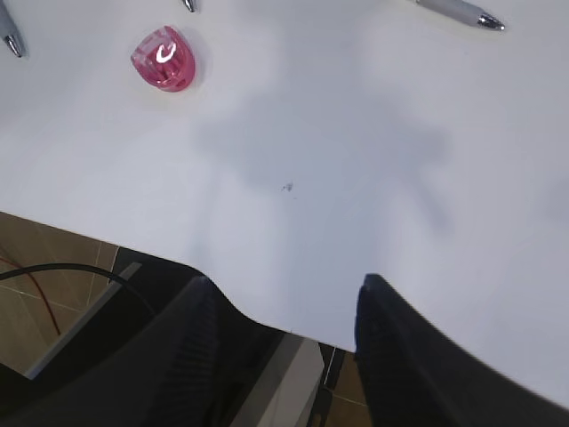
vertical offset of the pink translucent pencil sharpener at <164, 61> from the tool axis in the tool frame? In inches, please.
up: 1.3 inches
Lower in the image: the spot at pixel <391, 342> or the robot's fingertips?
the spot at pixel <391, 342>
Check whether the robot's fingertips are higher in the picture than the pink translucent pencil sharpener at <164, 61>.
no
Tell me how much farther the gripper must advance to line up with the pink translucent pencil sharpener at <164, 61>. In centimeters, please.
20.8 centimeters
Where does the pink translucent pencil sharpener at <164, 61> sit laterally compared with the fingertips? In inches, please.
left: 2.9 inches
